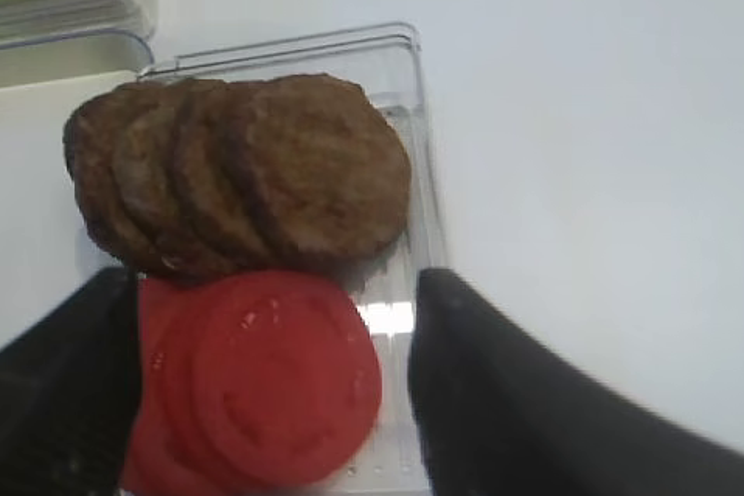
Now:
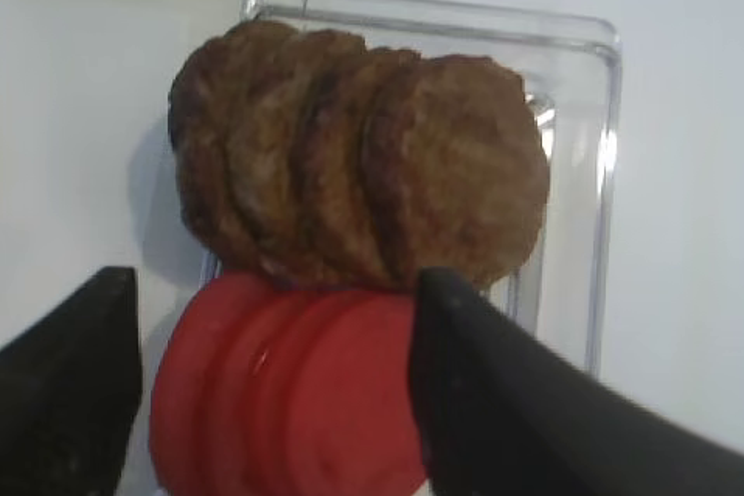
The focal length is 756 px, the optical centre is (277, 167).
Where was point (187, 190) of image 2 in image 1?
[83, 206]
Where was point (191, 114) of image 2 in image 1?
[76, 142]
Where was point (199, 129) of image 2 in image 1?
[84, 153]
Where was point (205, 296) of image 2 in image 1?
hidden
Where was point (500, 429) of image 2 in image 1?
on the gripper
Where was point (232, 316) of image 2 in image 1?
[142, 309]
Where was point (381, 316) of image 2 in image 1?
[271, 286]
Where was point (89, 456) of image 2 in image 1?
on the gripper
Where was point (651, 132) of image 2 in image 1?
[500, 112]
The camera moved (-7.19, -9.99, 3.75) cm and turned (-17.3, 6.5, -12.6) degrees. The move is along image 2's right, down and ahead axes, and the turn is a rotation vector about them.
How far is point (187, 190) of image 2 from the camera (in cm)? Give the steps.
Same point in image 1: (83, 206)
Lens distortion: small
With the camera's turn undone = (83, 206) rotated by (17.3, -6.5, 12.6) degrees = (1, -85)
Shift in y = -85 - 190 = -275 px
Pixels from centre = -85 - 167 = -252 px
Depth = (focal length * move down - pixels from centre * move ahead) / shift = (756 * (-9.99) - (-252) * 3.75) / (-275) = (-7552.44 - (-945)) / (-275) = -6607.44 / (-275) = 24.0 cm
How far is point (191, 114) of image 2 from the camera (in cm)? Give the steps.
Same point in image 1: (76, 142)
Lens distortion: small
With the camera's turn undone = (76, 142) rotated by (17.3, -6.5, 12.6) degrees = (2, -160)
Shift in y = -160 - 114 = -274 px
Pixels from centre = -160 - 167 = -327 px
Depth = (focal length * move down - pixels from centre * move ahead) / shift = (756 * (-9.99) - (-327) * 3.75) / (-274) = (-7552.44 - (-1226.25)) / (-274) = -6326.19 / (-274) = 23.1 cm
